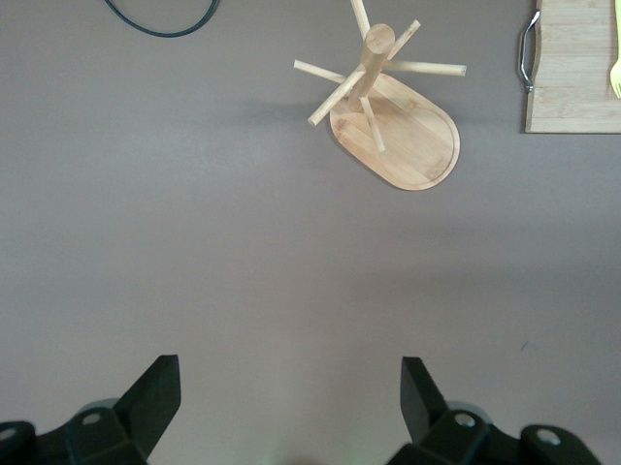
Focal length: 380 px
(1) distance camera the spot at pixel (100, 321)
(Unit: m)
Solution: 0.668 m
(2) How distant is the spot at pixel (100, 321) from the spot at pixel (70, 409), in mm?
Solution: 189 mm
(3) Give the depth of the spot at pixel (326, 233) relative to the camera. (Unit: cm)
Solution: 62.9 cm
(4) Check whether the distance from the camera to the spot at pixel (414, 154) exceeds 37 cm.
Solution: yes
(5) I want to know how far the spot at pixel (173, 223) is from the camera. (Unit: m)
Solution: 0.636 m
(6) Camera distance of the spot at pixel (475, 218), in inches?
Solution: 24.2 in
